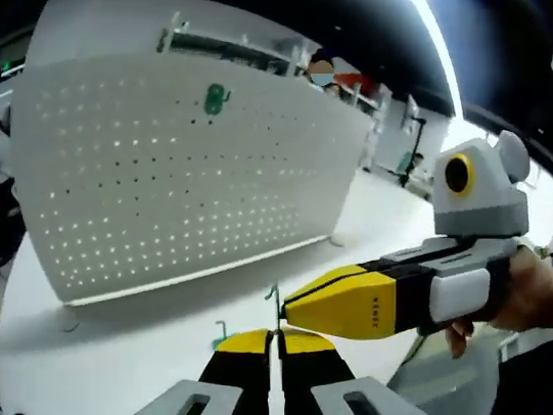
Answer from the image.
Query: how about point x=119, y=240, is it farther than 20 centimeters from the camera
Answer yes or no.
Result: Yes
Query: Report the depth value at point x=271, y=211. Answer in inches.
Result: Approx. 17.4 inches
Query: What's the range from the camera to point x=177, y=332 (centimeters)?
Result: Approx. 27.3 centimeters
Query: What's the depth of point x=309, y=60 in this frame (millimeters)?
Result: Approx. 2369 millimeters
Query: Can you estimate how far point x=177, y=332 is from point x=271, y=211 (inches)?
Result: Approx. 11.4 inches
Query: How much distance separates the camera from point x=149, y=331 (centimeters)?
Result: Approx. 25.6 centimeters
